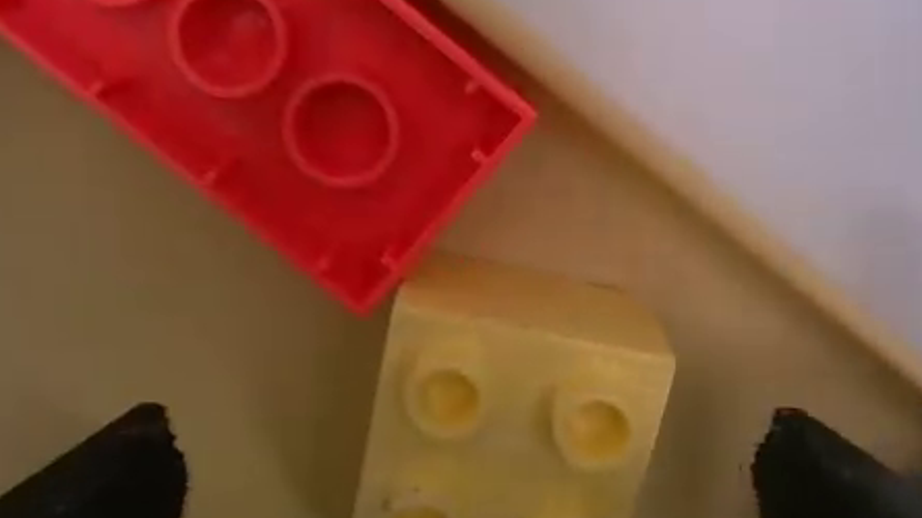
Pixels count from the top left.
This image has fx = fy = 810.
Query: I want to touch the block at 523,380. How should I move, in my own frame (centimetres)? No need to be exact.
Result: 1 centimeter right / 1 centimeter up / 0 centimeters forward.
